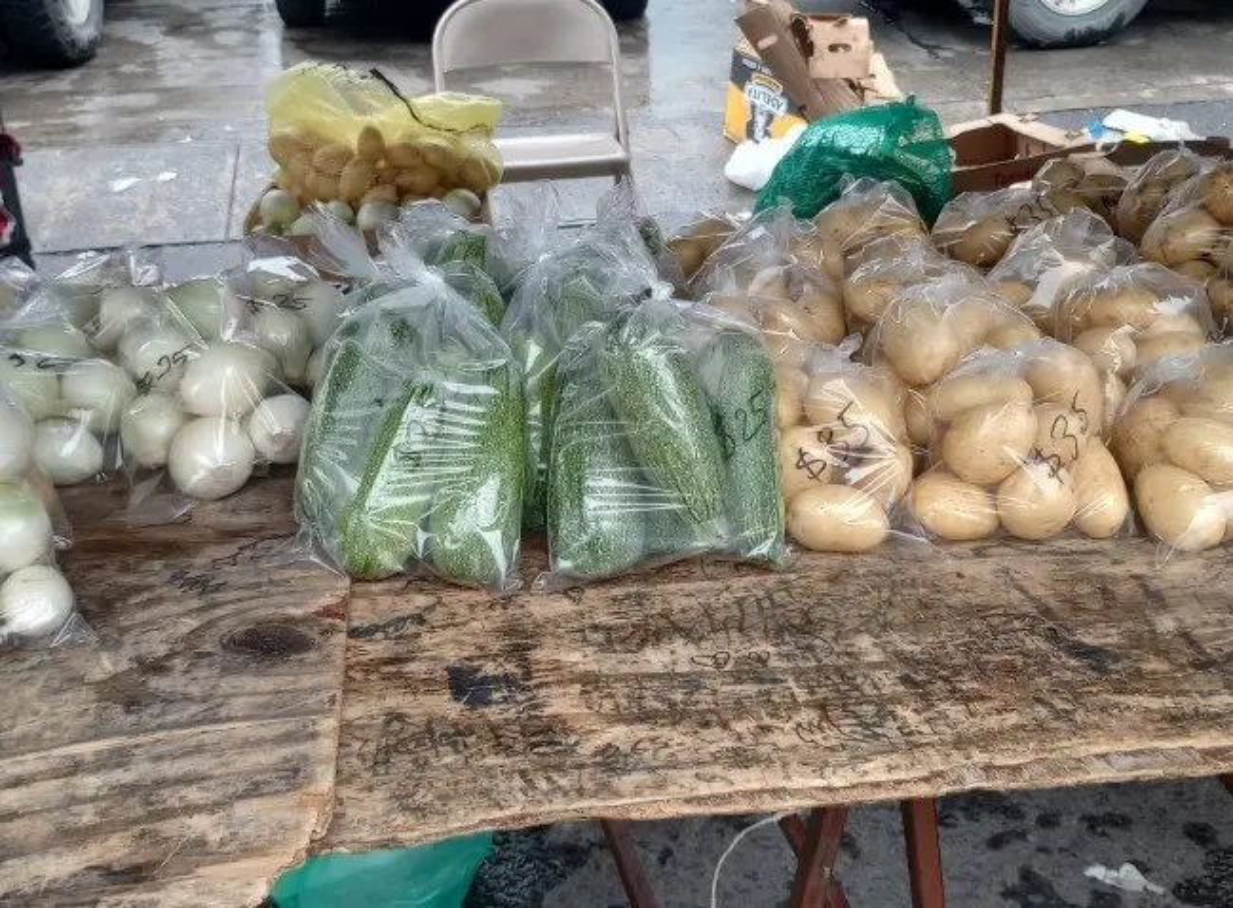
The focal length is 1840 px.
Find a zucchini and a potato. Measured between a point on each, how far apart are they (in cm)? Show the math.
Zucchini: pixel (591, 485), depth: about 155.8 cm
Potato: pixel (975, 394), depth: about 161.9 cm
Difference in the image plane: about 34.7 cm
Depth difference = 161.9 - 155.8 = 6.1 cm
Distance = sqrt(difference in the image plane^2 + depth difference^2) = sqrt(34.7^2 + 6.1^2) = 35.2 cm
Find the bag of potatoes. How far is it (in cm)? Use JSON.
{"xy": [377, 137], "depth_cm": 237.3}
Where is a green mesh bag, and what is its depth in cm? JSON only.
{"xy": [865, 154], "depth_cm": 229.7}
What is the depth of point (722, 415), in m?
1.594
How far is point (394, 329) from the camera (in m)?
1.609
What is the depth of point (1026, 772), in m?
1.399
